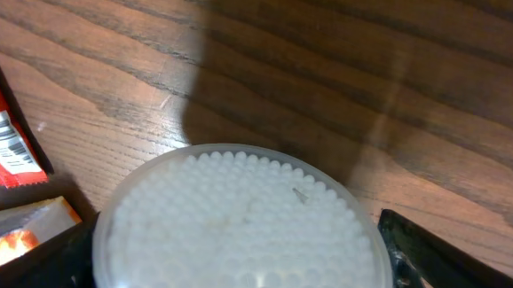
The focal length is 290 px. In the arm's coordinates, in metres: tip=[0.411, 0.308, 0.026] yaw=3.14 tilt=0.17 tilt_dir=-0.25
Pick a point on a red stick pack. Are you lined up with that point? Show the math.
Red stick pack: pixel (2, 149)
Spot straight below the gripper: (255, 181)
Offset right in the image ≈ -0.117 m
Offset up in the image ≈ 0.011 m
Image right, in the arm's axes = (cos(yaw), sin(yaw)) = (cos(3.14), sin(3.14)) = (-1.000, 0.002)
Image up, in the arm's axes = (-sin(yaw), cos(yaw)) = (-0.002, -1.000)
Move = offset right × image right + offset up × image up = -0.117 × (-1.000, 0.002) + 0.011 × (-0.002, -1.000) = (0.117, -0.011) m
Goal = tip + move = (0.411, 0.308) + (0.117, -0.011) = (0.528, 0.297) m
Length of the move = √(0.117² + (-0.011)²) = 0.118 m
Lined up (within 0.02 m)? 0.118 ≥ 0.02, so no
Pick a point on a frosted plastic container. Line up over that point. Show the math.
Frosted plastic container: pixel (150, 260)
Spot straight below the gripper: (255, 181)
Offset right in the image ≈ -0.020 m
Offset up in the image ≈ 0.011 m, after correcting for the viewing angle (in raw pixels, the point is below the landing spot)
Image right, in the arm's axes = (cos(yaw), sin(yaw)) = (cos(3.14), sin(3.14)) = (-1.000, 0.002)
Image up, in the arm's axes = (-sin(yaw), cos(yaw)) = (-0.002, -1.000)
Move = offset right × image right + offset up × image up = -0.020 × (-1.000, 0.002) + 0.011 × (-0.002, -1.000) = (0.020, -0.011) m
Goal = tip + move = (0.411, 0.308) + (0.020, -0.011) = (0.431, 0.297) m
Length of the move = √(0.020² + (-0.011)²) = 0.023 m
Lined up already (within 0.02 m)? 0.023 ≥ 0.02, so no
